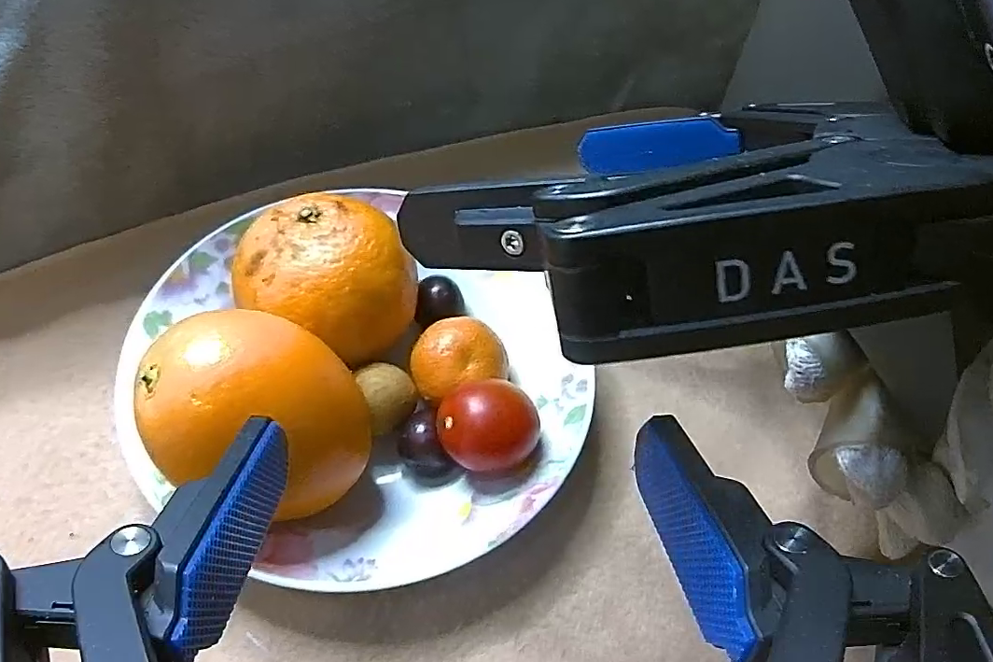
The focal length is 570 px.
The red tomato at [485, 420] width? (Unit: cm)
3.2
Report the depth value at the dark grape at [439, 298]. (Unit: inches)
9.1
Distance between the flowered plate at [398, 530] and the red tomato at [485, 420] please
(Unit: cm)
4.6
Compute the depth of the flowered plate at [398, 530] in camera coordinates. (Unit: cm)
16.9
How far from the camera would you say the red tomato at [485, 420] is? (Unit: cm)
17.1
